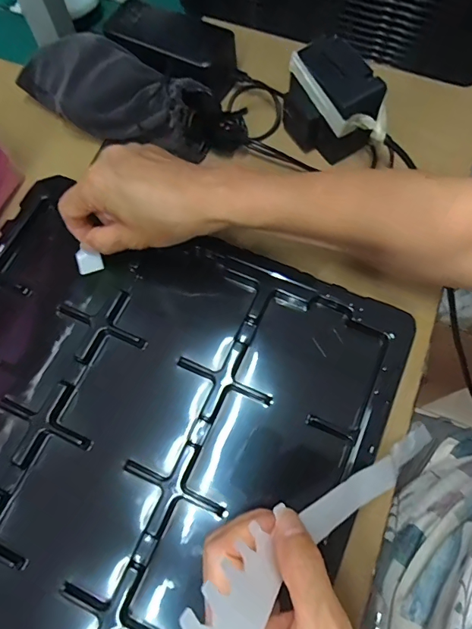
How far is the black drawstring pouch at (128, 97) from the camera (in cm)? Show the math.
Edges: (29, 60), (208, 148)
Actual size ~ 18.8 cm
Size in the image = sqrt((208 - 29)**2 + (148 - 60)**2) = 199 px
Focal length ~ 440 px
Distance from the camera = focal length * actual size / size in the image = 440 * 18.8 / 199 = 41.6 cm
